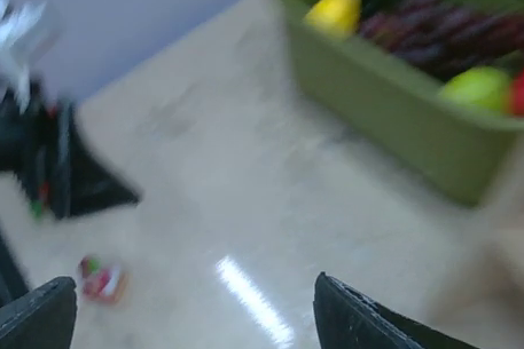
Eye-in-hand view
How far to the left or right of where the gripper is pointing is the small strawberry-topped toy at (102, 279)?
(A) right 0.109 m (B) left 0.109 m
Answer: (B) left 0.109 m
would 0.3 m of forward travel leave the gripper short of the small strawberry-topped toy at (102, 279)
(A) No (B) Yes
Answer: (A) No
